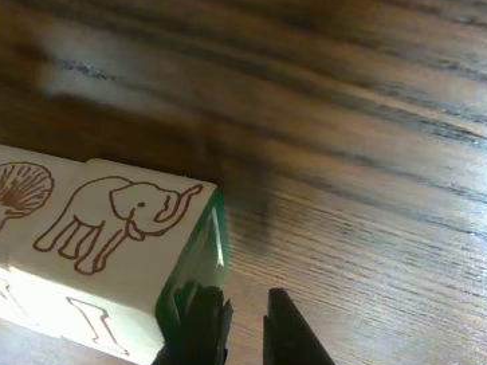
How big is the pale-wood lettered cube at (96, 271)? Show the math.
Real size ≈ 3.8 cm
Endpoints: (72, 340), (134, 168)
Size in pixels = √((134 - 72)² + (340 - 168)²) = 183 px
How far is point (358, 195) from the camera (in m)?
0.077
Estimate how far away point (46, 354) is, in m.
0.227
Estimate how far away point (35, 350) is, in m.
0.227
